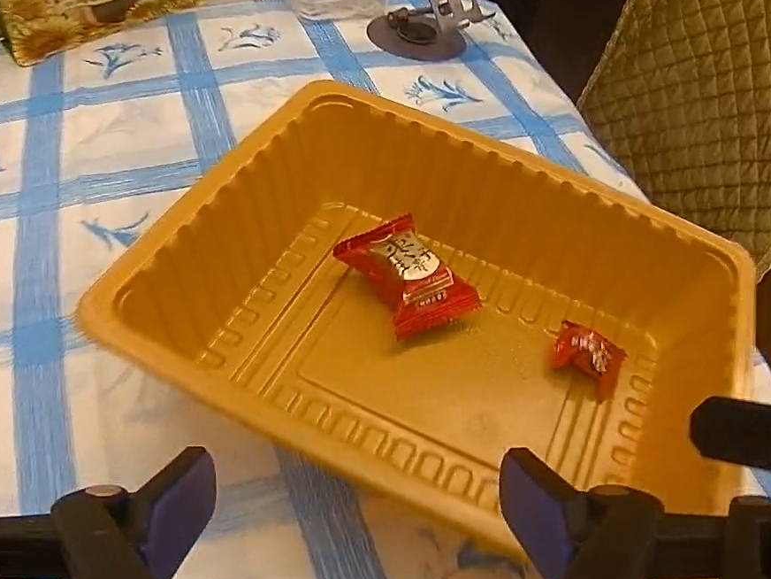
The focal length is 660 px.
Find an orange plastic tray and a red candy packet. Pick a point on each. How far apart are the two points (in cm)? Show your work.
Orange plastic tray: pixel (231, 300), depth ≈ 33.0 cm
Red candy packet: pixel (427, 296), depth ≈ 32.4 cm
Offset across the image ≈ 9.8 cm
Depth offset = 33.0 − 32.4 = 0.6 cm
Distance = √(offset across the image² + depth offset²) = √(9.8² + 0.6²) = 9.8 cm
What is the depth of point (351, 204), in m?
0.393
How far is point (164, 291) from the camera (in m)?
0.281
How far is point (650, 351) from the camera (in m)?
0.347
